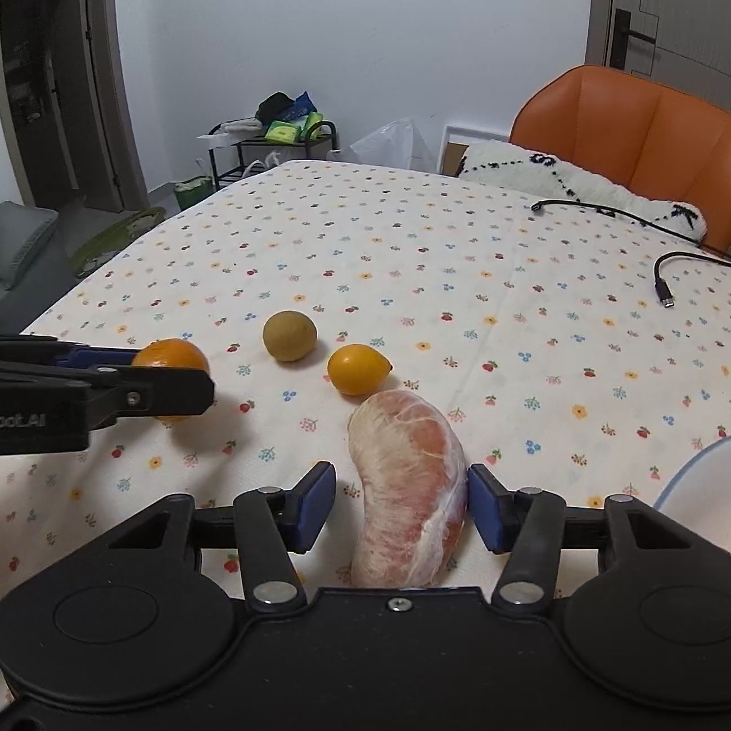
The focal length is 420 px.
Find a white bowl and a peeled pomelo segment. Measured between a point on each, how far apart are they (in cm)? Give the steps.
White bowl: pixel (725, 466), depth ≈ 13.1 cm
Peeled pomelo segment: pixel (410, 488), depth ≈ 12.4 cm
Gap across the image ≈ 12.9 cm
Depth gap = 13.1 - 12.4 = 0.7 cm
Total distance = √(gap across the image² + depth gap²) = √(12.9² + 0.7²) = 12.9 cm
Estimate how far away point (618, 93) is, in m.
0.596
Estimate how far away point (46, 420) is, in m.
0.085
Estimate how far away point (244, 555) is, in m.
0.067
